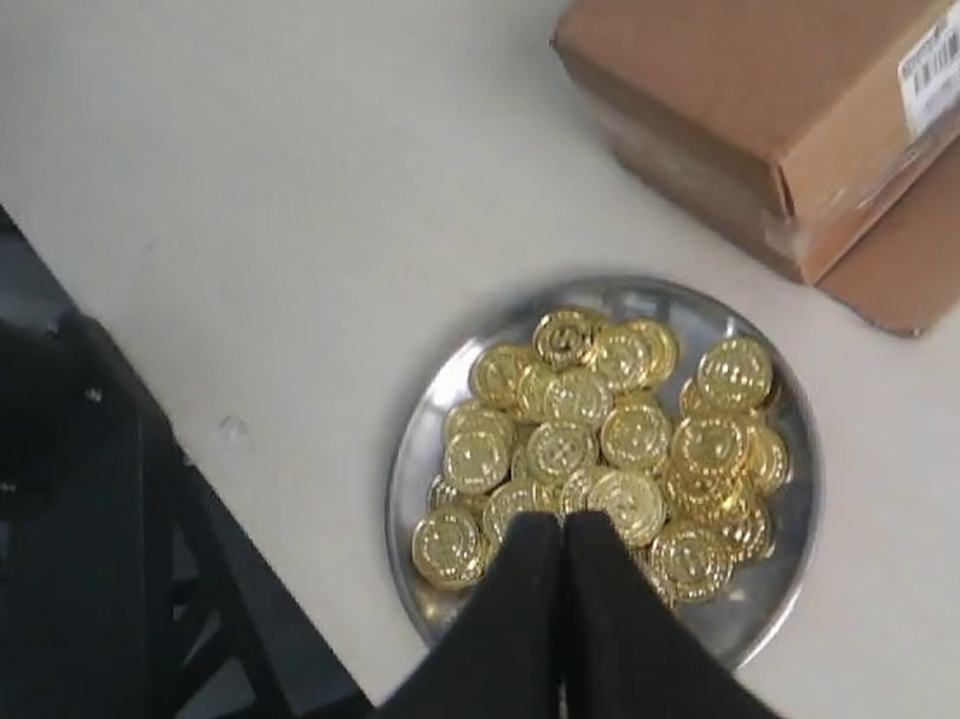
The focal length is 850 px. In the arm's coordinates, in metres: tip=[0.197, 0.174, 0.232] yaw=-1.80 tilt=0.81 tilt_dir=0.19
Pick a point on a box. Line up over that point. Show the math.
Box: pixel (784, 94)
Spot straight below the gripper: (789, 639)
Error right in the picture ≈ 0.025 m
Error up in the picture ≈ 0.190 m
Picture right, in the arm's axes = (cos(yaw), sin(yaw)) = (cos(-1.80), sin(-1.80)) = (-0.227, -0.974)
Picture up, in the arm's axes = (-sin(yaw), cos(yaw)) = (0.974, -0.227)
Move = error right × picture right + error up × picture up = 0.025 × (-0.227, -0.974) + 0.190 × (0.974, -0.227) = (0.179, -0.067) m
Target = tip + move = (0.197, 0.174) + (0.179, -0.067) = (0.376, 0.107) m
Distance to move = √(0.179² + (-0.067)²) = 0.191 m
Lined up before moving (within 0.02 m)? 0.191 ≥ 0.02, so no
